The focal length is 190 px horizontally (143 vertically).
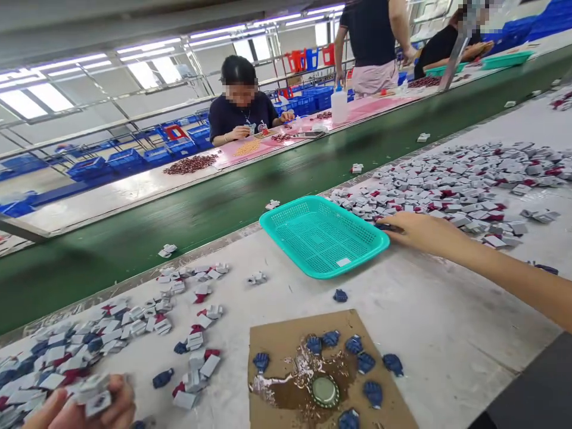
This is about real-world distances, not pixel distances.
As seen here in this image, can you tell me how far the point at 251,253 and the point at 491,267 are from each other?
1.152ft

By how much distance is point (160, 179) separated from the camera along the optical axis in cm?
85.0

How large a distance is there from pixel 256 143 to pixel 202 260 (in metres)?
0.85

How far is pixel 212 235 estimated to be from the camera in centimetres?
46.9

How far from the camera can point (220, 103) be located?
3.260 ft

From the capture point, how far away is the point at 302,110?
3719 mm

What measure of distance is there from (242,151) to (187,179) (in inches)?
12.61

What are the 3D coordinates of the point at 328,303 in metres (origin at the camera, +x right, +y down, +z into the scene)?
(0.064, 0.177, 0.282)

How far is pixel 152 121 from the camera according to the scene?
4.57 meters

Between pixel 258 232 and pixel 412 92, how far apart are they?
1.45 meters

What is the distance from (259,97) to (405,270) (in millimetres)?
1219

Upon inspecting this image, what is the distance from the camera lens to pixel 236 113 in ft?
3.50

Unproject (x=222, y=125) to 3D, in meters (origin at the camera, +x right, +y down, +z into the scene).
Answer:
(-0.377, -0.705, 1.120)

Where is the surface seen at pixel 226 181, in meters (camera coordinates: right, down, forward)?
(-0.231, -0.172, 0.724)

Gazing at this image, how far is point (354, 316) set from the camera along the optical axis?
0.26 m

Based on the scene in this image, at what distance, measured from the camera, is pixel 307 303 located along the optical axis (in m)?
0.29

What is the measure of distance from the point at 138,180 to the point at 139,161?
3.43m

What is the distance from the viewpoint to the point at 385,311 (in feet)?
0.86
